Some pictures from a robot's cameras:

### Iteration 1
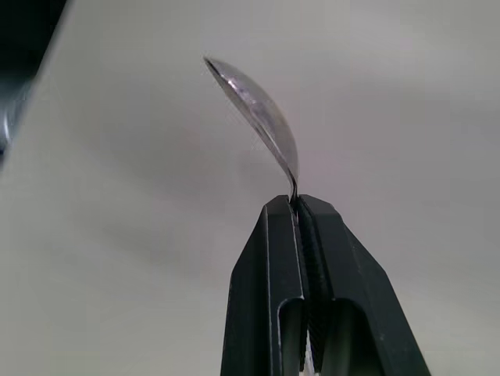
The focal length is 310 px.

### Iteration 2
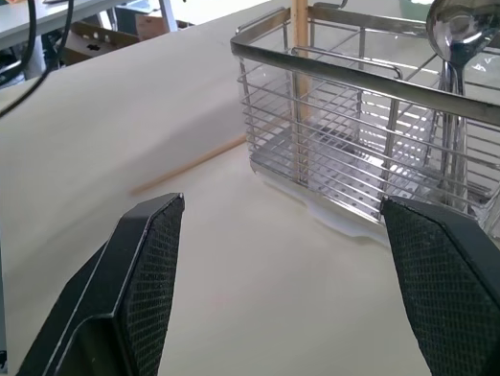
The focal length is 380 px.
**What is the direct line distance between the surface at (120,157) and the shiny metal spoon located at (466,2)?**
My estimate is 35.5 cm.

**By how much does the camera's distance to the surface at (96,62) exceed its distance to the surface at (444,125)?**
Around 42.5 cm, I think.

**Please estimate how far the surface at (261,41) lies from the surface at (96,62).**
It comes to 45.5 cm.

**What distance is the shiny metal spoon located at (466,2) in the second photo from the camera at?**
Roughly 21.1 cm.

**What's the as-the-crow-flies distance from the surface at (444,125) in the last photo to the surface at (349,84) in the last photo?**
I get 6.0 cm.

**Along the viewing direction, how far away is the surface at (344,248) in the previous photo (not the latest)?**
The surface at (344,248) in the previous photo (not the latest) sits about 6.7 cm away.

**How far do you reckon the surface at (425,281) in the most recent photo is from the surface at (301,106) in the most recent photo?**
~23.1 cm

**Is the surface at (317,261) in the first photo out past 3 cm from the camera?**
yes

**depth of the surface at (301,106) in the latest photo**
About 29.6 cm from the camera.

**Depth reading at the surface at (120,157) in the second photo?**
It's roughly 43.3 cm from the lens.

